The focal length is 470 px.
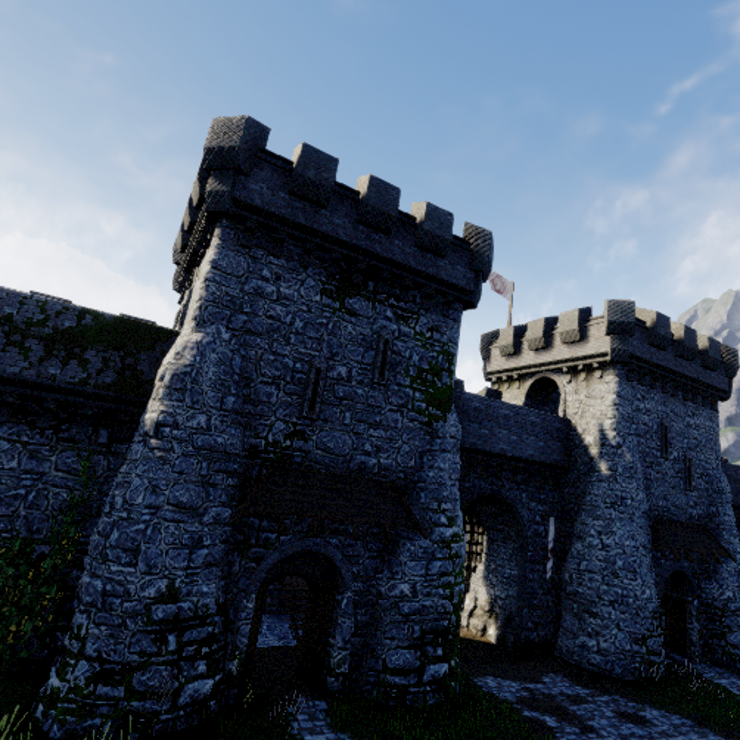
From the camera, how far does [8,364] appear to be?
14.6 meters

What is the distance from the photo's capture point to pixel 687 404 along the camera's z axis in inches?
1018

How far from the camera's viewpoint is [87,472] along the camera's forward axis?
15629mm

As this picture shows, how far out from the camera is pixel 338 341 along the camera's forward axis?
1655 centimetres

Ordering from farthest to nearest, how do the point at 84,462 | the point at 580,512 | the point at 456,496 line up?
1. the point at 580,512
2. the point at 456,496
3. the point at 84,462

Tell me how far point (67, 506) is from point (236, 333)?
725 cm

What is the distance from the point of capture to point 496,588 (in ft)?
80.2

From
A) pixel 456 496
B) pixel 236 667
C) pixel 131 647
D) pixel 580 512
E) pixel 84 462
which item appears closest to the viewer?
pixel 131 647

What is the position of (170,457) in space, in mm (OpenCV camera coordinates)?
(-5267, 2279, 13234)

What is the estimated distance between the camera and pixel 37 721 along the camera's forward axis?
474 inches

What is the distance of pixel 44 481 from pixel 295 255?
10226 mm

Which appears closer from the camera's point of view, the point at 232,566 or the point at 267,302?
the point at 232,566

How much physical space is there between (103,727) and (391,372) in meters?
11.9

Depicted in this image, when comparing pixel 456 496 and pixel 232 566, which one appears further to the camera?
pixel 456 496

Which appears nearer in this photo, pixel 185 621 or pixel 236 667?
pixel 185 621

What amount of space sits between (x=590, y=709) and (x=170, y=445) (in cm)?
1635

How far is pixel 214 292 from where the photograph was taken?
14864 millimetres

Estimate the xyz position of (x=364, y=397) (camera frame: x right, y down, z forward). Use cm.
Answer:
(-11, 89, 1676)

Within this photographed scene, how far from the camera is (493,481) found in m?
23.0

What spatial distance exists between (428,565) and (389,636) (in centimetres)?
241

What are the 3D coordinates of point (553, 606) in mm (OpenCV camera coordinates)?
(9311, 11790, 23818)

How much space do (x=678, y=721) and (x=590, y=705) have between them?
2.98 meters

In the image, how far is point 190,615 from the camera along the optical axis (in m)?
12.9
